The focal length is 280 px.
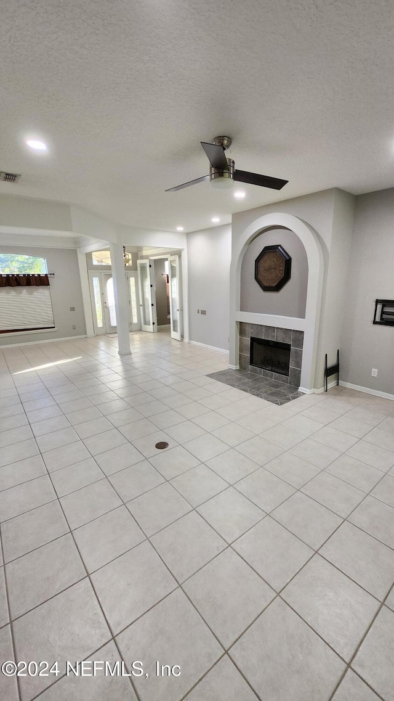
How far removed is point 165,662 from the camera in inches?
51.6

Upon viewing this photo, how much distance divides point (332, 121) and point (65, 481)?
11.9 feet

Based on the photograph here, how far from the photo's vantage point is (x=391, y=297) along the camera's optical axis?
3.81 meters

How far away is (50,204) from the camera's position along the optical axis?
4273 mm

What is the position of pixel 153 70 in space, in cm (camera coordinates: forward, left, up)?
(158, 24, 158)

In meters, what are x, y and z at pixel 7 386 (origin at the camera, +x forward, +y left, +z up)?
(4.78, 3.23, -0.62)

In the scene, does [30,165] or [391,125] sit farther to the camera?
[30,165]

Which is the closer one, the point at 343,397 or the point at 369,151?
the point at 369,151

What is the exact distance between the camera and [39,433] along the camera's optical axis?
3.31 m

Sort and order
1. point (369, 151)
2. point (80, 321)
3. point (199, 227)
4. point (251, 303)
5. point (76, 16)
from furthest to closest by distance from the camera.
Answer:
point (80, 321), point (199, 227), point (251, 303), point (369, 151), point (76, 16)

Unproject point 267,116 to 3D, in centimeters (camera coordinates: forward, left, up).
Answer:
(202, -51, 168)

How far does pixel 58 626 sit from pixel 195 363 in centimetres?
463

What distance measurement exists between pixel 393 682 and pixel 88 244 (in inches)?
321

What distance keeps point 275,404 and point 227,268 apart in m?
3.32

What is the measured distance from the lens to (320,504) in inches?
86.4

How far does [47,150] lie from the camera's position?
2.53 meters

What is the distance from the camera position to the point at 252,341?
5129 mm

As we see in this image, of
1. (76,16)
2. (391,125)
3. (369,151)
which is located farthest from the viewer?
(369,151)

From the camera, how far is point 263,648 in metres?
1.35

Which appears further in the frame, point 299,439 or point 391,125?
point 299,439

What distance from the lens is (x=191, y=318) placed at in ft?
24.5

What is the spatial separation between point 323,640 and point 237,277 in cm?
460

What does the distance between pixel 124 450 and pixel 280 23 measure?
324 cm
